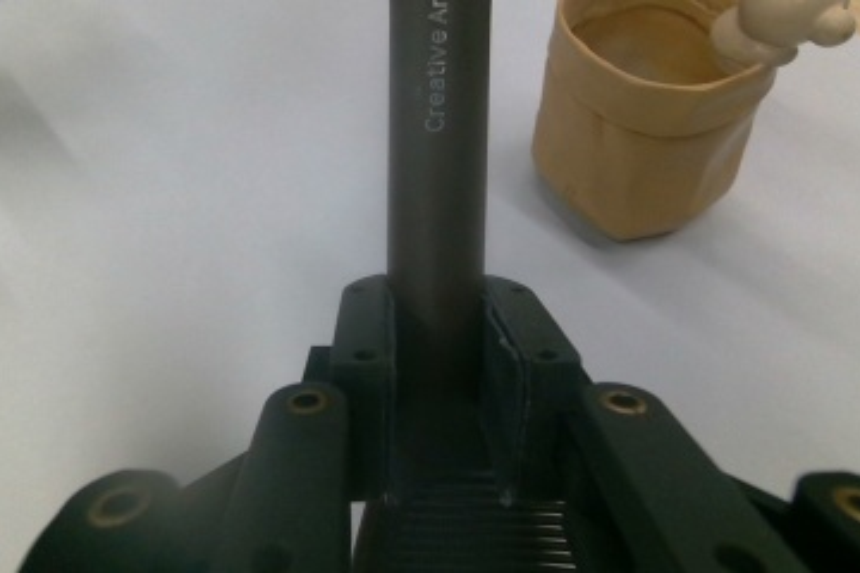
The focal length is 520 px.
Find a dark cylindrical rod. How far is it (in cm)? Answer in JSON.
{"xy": [438, 27], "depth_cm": 7.7}
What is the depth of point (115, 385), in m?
0.223
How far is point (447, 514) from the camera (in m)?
0.082
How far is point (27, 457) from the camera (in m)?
0.212
